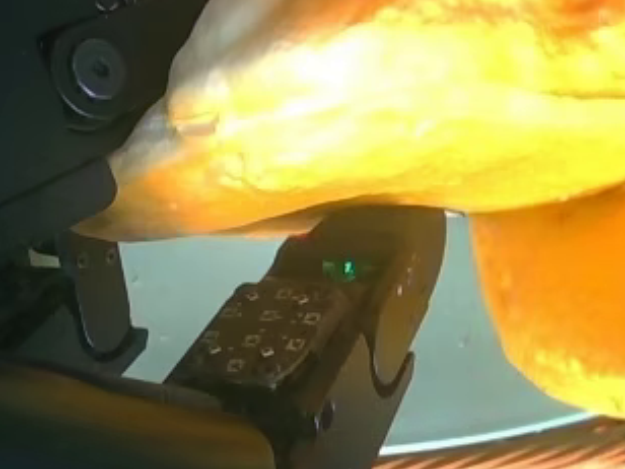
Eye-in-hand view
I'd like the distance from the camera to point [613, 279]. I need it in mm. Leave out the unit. 141
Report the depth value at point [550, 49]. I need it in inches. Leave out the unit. 4
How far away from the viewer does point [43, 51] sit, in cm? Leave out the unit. 8
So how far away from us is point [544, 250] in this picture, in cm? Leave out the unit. 15
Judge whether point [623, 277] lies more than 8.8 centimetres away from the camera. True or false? True
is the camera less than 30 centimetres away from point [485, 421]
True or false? True
